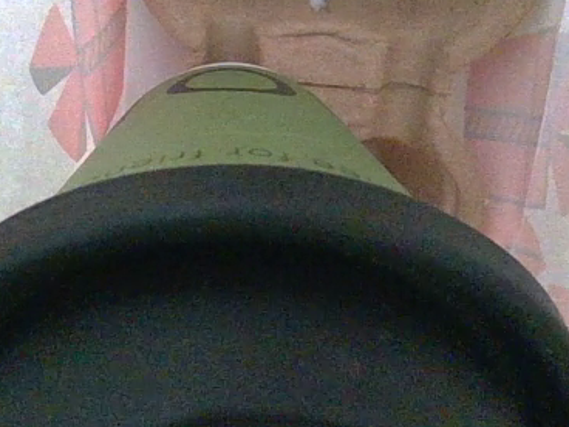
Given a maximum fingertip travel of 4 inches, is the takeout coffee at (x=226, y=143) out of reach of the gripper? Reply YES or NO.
NO
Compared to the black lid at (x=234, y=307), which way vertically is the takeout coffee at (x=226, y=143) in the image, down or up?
up
